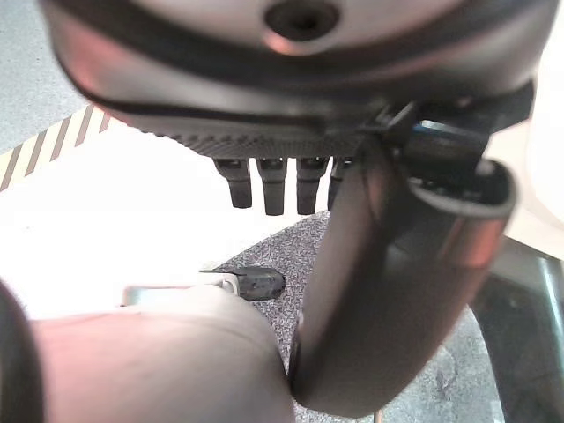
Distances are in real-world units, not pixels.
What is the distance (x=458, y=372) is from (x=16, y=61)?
126.5 centimetres

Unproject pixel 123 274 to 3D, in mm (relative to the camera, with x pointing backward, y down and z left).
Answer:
(-571, 109, 363)

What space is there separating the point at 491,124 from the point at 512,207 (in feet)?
0.061

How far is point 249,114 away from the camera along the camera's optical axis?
0.063m

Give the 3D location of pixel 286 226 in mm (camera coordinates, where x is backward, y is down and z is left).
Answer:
(-610, 9, 18)

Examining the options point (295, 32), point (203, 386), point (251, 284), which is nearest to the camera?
point (295, 32)

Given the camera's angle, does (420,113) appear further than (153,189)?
No

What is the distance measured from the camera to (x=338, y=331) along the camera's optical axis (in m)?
0.082

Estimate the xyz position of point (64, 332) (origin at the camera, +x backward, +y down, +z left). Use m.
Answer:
(-0.079, 0.032, 0.068)

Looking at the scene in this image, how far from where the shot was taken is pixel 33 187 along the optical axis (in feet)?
1.952

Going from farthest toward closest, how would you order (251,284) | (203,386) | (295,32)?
1. (251,284)
2. (203,386)
3. (295,32)

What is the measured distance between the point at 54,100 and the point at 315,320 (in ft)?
2.817

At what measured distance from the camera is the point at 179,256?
58.3 cm

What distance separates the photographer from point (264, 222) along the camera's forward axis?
24.03 inches

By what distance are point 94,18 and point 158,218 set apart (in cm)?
61.0

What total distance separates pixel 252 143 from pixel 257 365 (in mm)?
78

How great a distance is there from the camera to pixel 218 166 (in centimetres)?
11.1

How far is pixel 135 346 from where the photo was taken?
78 mm

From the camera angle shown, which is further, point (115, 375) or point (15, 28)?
point (15, 28)

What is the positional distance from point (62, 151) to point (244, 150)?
2.491 ft

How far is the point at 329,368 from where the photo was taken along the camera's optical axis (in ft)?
0.293

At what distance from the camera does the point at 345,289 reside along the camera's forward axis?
0.249 feet

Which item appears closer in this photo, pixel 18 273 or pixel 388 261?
pixel 388 261
